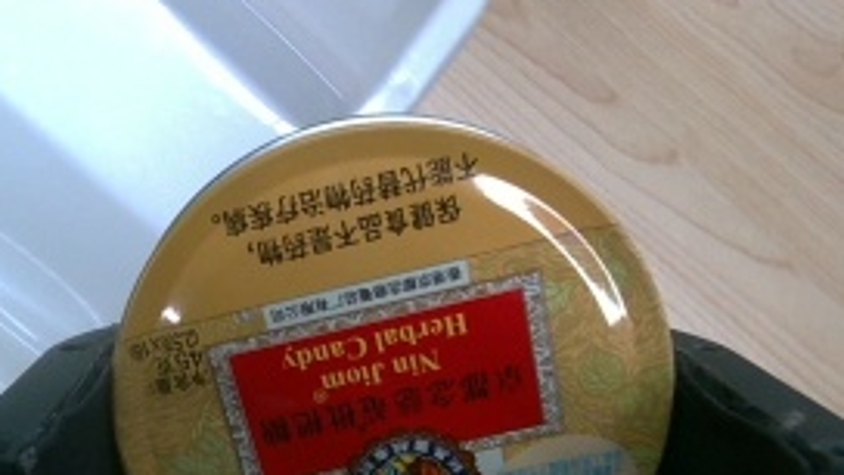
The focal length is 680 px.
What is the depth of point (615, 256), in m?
0.07
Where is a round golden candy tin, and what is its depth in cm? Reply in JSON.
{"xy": [395, 358], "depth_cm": 7.6}
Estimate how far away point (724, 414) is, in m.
0.07
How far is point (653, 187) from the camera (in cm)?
25.8
